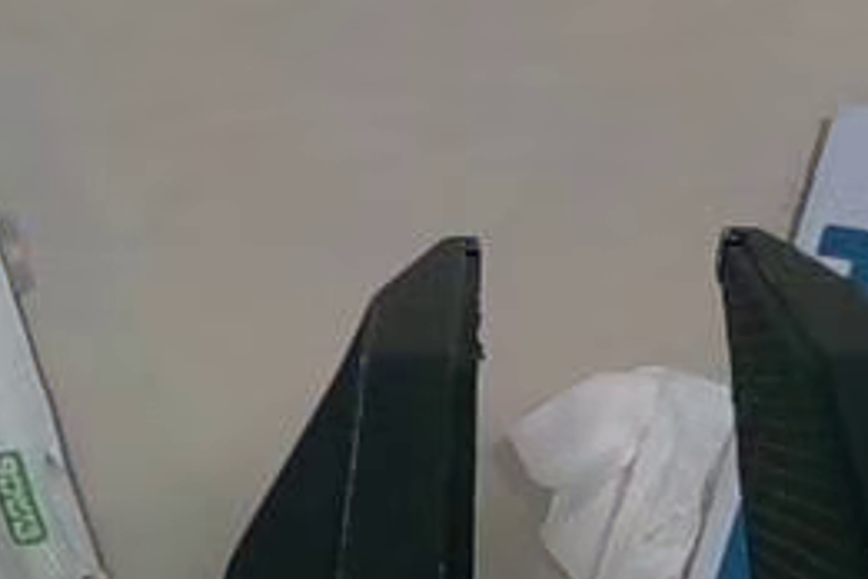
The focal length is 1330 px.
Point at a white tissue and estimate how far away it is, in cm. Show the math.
Position in the image: (623, 447)
Edge pixels: (542, 536), (709, 480)
Size in pixels = sqrt((709 - 542)**2 + (536 - 480)**2) = 176 px
True size ~ 3.5 cm
Distance from the camera = focal length * true size / size in pixels = 1330 * 3.5 / 176 = 26.4 cm
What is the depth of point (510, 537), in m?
0.272
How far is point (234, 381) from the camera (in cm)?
29.8
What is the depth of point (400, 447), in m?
0.079
